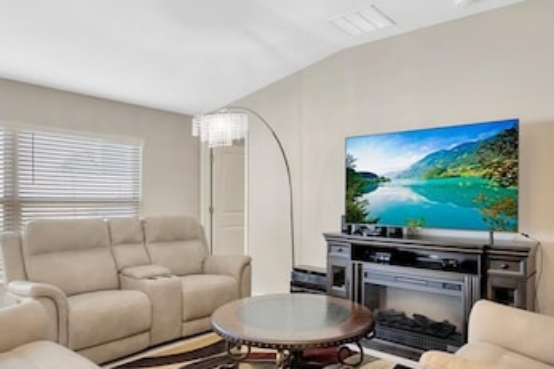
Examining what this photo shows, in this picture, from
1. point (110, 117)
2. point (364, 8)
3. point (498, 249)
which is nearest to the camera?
point (498, 249)

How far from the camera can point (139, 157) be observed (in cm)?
495

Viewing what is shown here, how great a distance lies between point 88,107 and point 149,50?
4.04ft

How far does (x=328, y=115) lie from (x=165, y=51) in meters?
1.71

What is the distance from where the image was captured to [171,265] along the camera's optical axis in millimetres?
3862

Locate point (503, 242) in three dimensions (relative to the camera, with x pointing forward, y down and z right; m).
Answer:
(3.04, 0.45, 1.76)

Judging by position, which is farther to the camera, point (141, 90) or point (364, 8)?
point (141, 90)

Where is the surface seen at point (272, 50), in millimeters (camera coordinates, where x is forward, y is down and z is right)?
(4086, -1321, -33)

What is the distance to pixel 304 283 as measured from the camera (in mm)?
4088

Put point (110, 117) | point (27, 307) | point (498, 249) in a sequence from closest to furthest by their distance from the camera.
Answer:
point (27, 307), point (498, 249), point (110, 117)

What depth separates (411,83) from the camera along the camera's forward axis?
371 cm

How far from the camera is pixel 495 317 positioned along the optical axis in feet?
6.49

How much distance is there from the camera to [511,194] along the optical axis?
2942 millimetres

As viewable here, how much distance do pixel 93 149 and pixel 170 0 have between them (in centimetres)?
218

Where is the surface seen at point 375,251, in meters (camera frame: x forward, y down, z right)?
(3.45, 0.59, 0.87)

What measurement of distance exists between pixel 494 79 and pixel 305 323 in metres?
2.49

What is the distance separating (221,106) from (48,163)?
6.60 ft

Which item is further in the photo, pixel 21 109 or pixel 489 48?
pixel 21 109

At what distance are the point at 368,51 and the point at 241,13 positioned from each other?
135cm

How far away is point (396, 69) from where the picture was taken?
3.81 metres

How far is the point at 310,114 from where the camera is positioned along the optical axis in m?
4.47

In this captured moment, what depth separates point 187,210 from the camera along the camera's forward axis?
5359 millimetres
